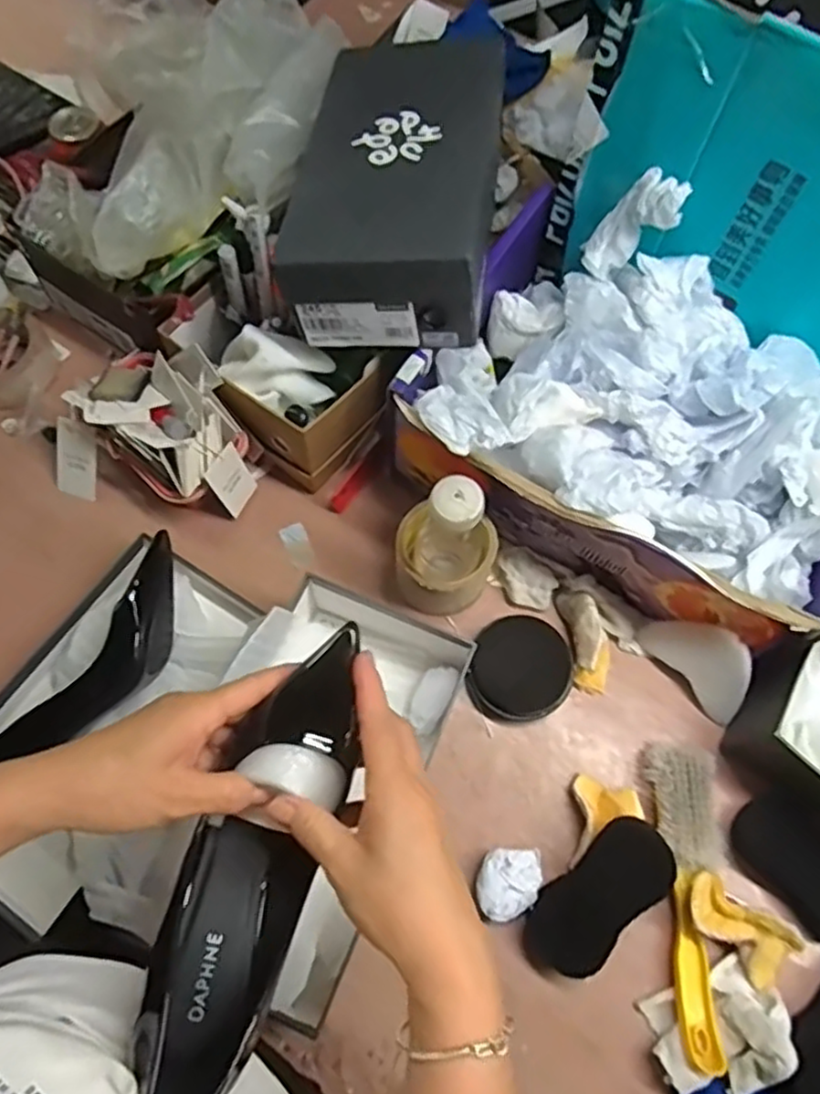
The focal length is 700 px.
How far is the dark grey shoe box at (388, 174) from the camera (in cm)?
62.1
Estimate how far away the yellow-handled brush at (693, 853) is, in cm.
56.9
